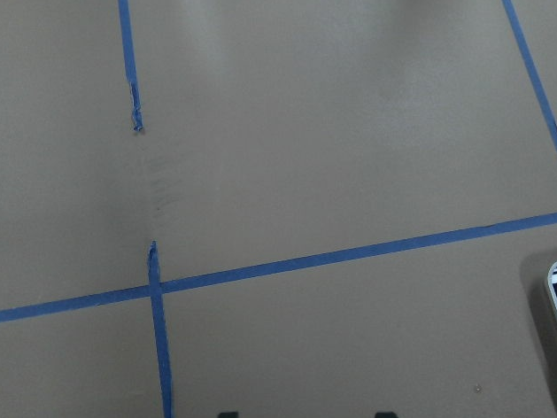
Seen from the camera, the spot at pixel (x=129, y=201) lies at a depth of 15in.
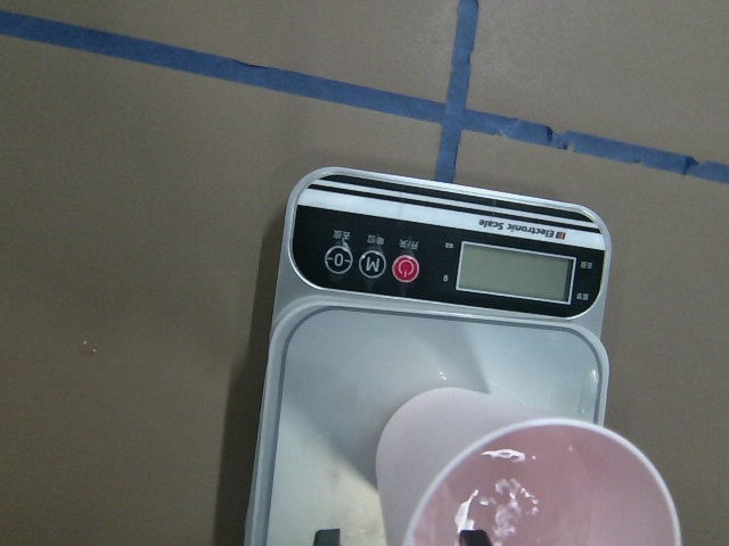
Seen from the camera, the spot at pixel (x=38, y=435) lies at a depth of 9in.
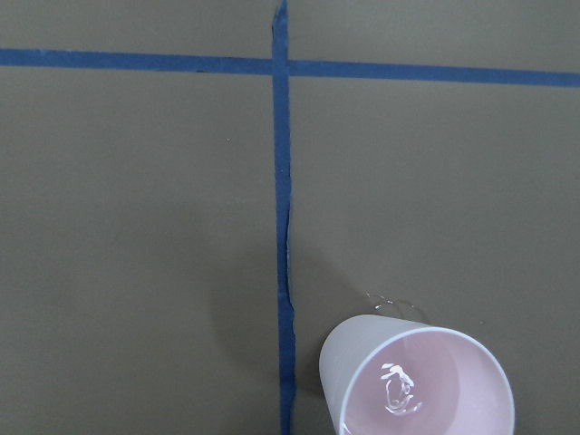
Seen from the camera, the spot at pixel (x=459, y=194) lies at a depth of 11in.
